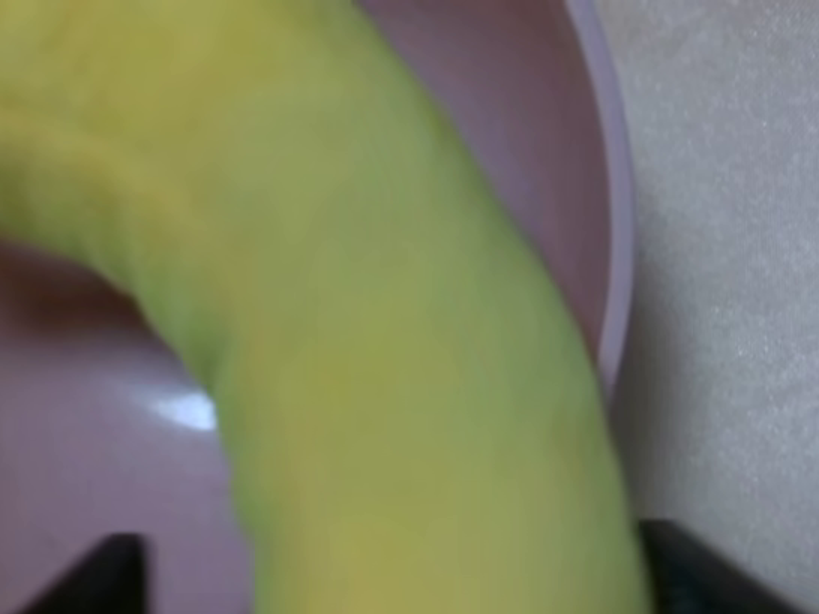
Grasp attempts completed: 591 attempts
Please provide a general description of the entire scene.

A curved, yellow-green object resembling a banana fills much of the view and lies over a pinkish-purple dish with a rounded rim. The dish rests on a pale grey, speckled surface. Blurred dark shapes, apparently the tips of the gripper, are visible at the bottom edge.

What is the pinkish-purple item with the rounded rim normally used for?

It is normally used for holding or serving food.

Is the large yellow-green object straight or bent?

Bent in a curve.

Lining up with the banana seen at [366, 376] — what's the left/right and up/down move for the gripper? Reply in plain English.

Getting the TCP in line with the banana seen at [366, 376] takes 0.1 centimeters to the left and 3.4 centimeters up.

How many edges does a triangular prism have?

A triangular prism has nine edges.

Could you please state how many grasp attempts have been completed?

A total of 591 grasp attempts have been completed.

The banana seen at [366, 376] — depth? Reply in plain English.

From where the picture was taken, the banana seen at [366, 376] is about 10.0 centimeters away.

